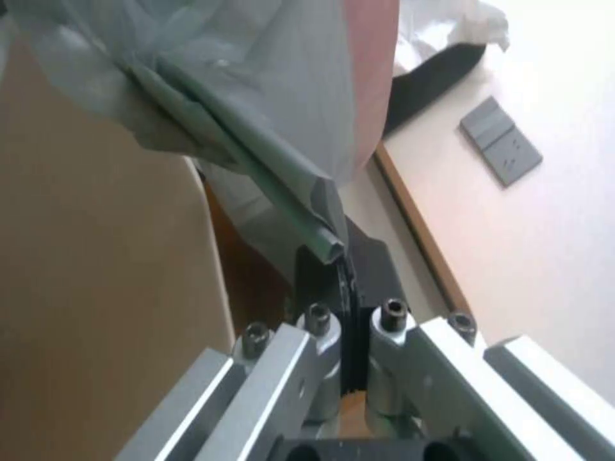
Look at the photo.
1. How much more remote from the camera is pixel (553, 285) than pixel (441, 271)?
240 mm
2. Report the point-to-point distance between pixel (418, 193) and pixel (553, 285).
305 mm
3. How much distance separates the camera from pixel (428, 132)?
805 mm
